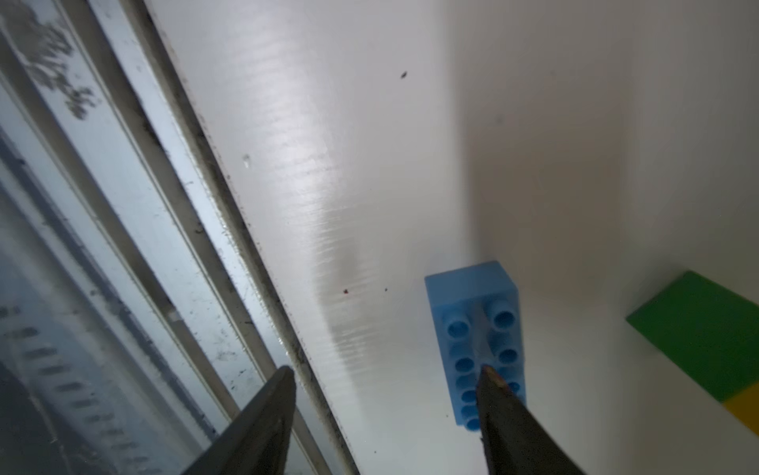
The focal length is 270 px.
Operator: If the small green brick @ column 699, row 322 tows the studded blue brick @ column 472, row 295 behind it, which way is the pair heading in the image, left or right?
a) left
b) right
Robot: b) right
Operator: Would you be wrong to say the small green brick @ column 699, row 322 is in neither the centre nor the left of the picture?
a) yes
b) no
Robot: b) no
